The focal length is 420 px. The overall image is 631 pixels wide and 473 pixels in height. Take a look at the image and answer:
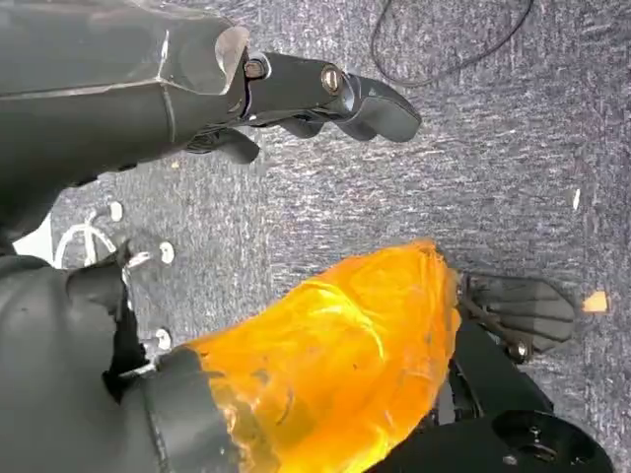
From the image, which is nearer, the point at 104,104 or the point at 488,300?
the point at 104,104

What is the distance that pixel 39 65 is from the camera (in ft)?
0.325

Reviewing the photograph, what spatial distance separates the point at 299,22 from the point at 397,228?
0.354 meters

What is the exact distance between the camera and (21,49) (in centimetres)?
9.7

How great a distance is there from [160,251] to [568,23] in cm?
75.4

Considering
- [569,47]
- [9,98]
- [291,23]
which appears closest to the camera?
[9,98]

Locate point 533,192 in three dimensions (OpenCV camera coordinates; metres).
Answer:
(0.260, -0.052, 0.502)

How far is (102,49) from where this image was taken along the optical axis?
10.7 centimetres

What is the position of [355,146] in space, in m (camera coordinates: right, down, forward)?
(0.058, -0.132, 0.619)

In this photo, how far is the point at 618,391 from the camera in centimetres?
47.7

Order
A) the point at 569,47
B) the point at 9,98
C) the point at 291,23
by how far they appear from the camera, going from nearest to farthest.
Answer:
the point at 9,98 → the point at 569,47 → the point at 291,23

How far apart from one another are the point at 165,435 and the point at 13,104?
0.280 feet

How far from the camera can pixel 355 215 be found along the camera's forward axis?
627 millimetres

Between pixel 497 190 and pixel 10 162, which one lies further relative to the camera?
pixel 497 190

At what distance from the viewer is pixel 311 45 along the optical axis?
0.646 metres

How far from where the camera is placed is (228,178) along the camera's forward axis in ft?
2.432

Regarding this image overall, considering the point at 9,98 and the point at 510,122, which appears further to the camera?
the point at 510,122

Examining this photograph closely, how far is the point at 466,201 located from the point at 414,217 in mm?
72

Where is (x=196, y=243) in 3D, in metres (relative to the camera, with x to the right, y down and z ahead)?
(-0.224, 0.014, 0.794)

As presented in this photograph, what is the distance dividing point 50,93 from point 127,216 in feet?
2.800

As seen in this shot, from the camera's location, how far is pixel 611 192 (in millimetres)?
460

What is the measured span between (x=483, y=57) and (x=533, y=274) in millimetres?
272

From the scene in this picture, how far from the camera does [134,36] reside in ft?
0.365
